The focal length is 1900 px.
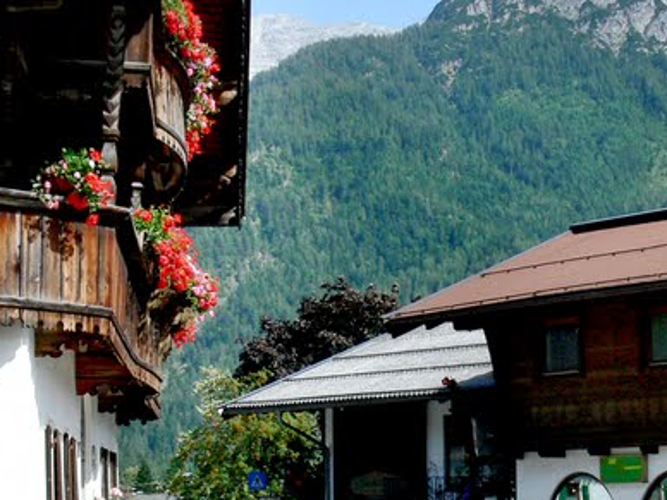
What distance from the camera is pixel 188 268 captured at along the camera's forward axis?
21325mm

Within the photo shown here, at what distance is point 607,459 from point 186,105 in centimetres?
1546

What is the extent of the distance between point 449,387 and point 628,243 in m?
4.99

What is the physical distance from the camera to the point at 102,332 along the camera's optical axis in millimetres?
16822

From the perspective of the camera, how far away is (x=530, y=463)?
36.5m

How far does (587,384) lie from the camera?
35.0 meters

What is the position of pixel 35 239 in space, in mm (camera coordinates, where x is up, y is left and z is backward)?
(85, 2532, -16303)

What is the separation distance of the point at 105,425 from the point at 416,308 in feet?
31.7

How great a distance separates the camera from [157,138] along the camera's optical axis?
19.7 meters

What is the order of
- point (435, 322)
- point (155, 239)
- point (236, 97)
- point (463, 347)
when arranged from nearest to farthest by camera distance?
point (155, 239) < point (236, 97) < point (435, 322) < point (463, 347)

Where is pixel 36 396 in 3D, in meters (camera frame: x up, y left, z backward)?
(-1.31, 2.64, -17.08)

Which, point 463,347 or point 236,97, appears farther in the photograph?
point 463,347

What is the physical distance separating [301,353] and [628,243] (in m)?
31.7

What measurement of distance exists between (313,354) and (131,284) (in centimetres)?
4845

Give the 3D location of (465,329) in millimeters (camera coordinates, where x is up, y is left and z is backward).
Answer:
(-1564, -2601, -37520)

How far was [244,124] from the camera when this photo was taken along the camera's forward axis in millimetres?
27498

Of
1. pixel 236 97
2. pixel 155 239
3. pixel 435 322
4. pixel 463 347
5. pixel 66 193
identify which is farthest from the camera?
pixel 463 347

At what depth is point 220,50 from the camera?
81.8ft

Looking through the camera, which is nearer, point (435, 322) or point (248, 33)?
point (248, 33)

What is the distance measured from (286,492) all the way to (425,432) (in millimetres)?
5333

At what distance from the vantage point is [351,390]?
43512 mm

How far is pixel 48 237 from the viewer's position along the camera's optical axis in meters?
16.4
